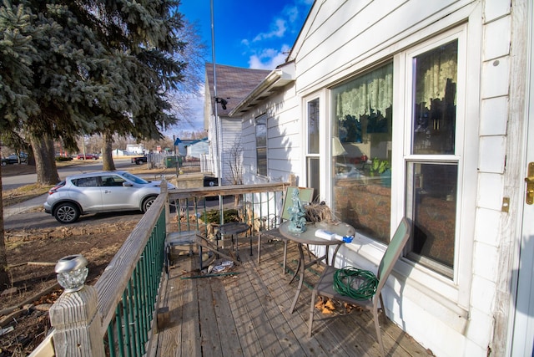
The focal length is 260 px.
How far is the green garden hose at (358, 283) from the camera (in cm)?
193.8
